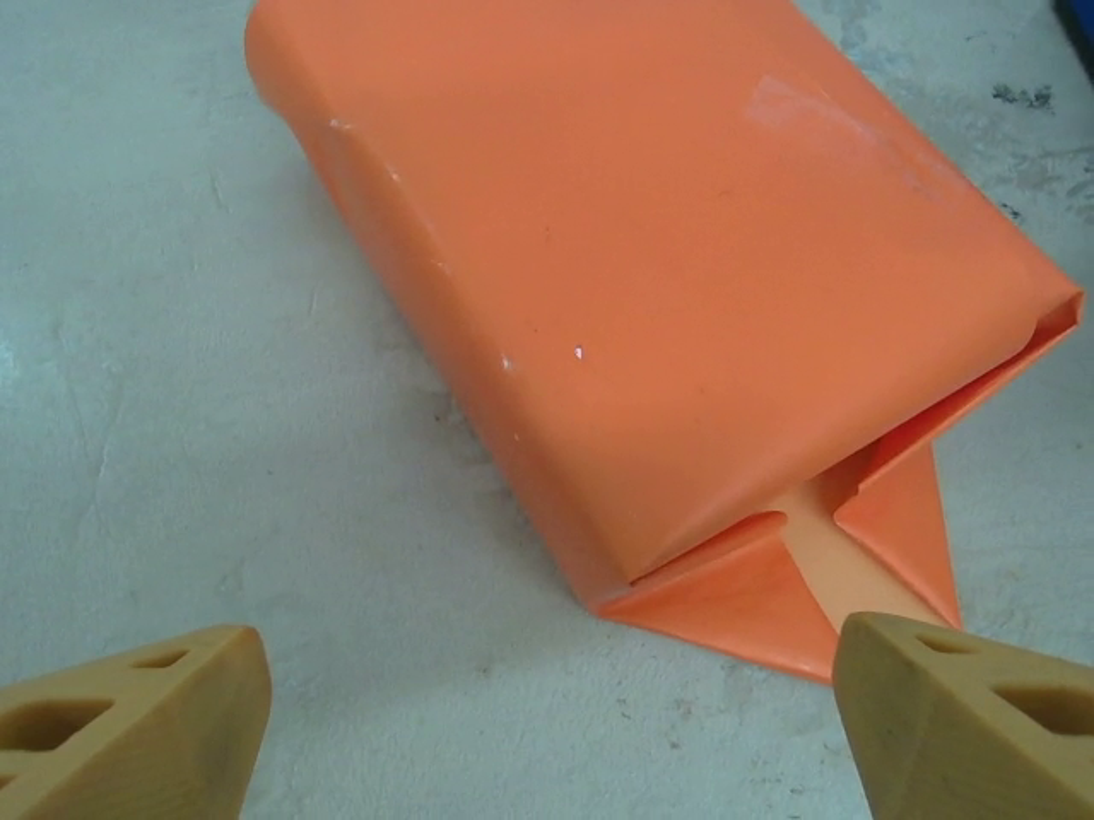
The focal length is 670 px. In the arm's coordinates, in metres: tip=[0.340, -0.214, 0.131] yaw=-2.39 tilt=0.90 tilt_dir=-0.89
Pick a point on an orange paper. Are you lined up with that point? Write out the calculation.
Orange paper: pixel (708, 294)
Spot straight below the gripper: (510, 687)
Error right in the image: about 0.044 m
Error up in the image: about 0.088 m
Image right, in the arm's axes = (cos(yaw), sin(yaw)) = (cos(-2.39), sin(-2.39)) = (-0.731, -0.683)
Image up, in the arm's axes = (-sin(yaw), cos(yaw)) = (0.683, -0.731)
Move = error right * image right + error up * image up = 0.044 * (-0.731, -0.683) + 0.088 * (0.683, -0.731) = (0.028, -0.094) m
New position = tip + move = (0.340, -0.214) + (0.028, -0.094) = (0.368, -0.308) m
Length of the move = sqrt(0.028^2 + (-0.094)^2) = 0.098 m
Lined up (within 0.02 m)? 0.098 >= 0.02, so no
